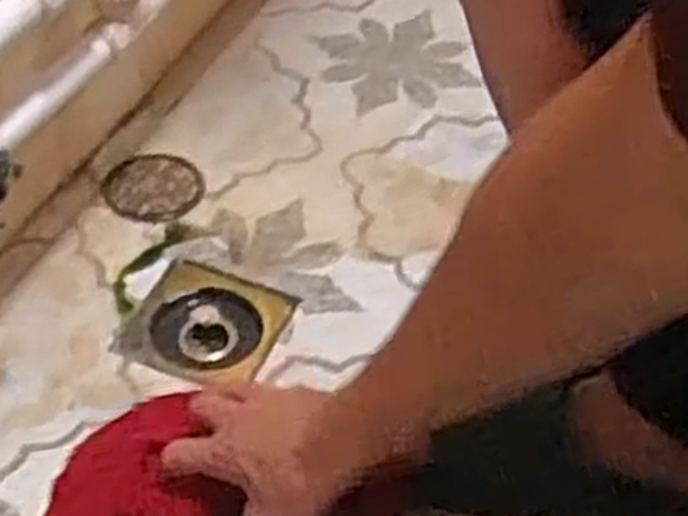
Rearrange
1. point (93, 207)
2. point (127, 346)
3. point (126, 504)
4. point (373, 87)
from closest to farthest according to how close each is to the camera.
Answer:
point (126, 504) → point (127, 346) → point (93, 207) → point (373, 87)

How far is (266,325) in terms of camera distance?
77.7 centimetres

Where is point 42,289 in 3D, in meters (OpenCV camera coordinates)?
(-0.217, 0.023, 0.783)

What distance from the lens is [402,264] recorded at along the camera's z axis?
811 millimetres

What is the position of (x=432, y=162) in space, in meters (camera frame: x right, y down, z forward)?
(0.072, -0.078, 0.909)

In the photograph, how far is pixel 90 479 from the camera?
2.190 ft

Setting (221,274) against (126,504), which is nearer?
(126,504)

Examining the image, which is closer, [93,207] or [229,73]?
[93,207]

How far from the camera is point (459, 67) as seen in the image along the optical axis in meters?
0.983

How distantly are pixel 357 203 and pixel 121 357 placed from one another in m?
0.231

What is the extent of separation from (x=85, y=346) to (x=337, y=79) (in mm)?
359

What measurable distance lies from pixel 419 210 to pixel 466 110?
0.135 meters

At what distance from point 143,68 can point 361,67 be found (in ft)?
0.644

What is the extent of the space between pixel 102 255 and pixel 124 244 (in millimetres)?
20

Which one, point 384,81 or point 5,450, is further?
point 384,81

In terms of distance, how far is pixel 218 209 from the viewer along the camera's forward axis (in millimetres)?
856

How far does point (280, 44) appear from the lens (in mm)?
1005

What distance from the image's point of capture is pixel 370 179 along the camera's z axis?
34.85 inches

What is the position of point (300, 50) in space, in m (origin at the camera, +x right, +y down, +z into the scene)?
(-0.040, -0.188, 0.997)

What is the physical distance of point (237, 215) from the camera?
2.792 feet

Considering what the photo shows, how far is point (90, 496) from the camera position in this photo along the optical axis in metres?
0.660

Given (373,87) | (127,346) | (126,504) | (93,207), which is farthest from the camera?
(373,87)

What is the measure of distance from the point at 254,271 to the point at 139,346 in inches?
4.30
